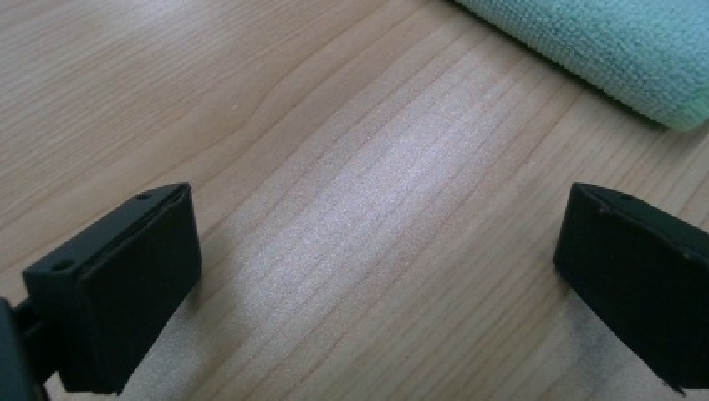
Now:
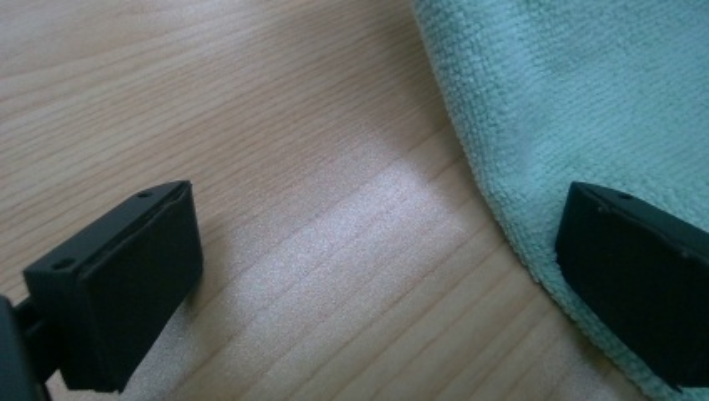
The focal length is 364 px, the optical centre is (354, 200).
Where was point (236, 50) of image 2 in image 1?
out of view
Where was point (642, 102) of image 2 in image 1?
out of view
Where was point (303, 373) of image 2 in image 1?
[352, 122]
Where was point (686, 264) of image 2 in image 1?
on the gripper
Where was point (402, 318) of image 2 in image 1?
[420, 85]
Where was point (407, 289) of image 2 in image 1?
[421, 68]
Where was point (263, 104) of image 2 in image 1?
out of view
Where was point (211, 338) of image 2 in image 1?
[279, 109]
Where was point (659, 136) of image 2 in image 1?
out of view
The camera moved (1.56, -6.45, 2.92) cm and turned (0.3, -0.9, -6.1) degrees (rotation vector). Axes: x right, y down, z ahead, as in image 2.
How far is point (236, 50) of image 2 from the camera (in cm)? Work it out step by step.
Same point in image 1: out of view, so can't triangulate
Estimated depth ~ 12.4 cm
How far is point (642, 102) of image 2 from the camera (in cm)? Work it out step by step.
Same point in image 1: out of view, so can't triangulate
Estimated depth ~ 10.4 cm
